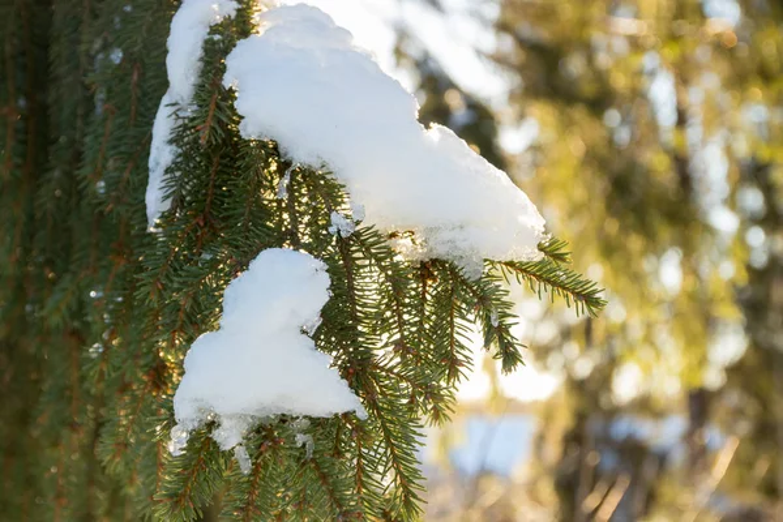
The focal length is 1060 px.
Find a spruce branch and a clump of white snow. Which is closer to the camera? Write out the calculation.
Spruce branch: at (555, 279), depth ~ 81.7 cm
Clump of white snow: at (261, 355), depth ~ 70.4 cm
Compare the depths: 70.4 < 81.7
Closer to the camera: clump of white snow
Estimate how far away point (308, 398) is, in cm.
70.0
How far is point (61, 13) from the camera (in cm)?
100.7
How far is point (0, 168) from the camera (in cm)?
96.5
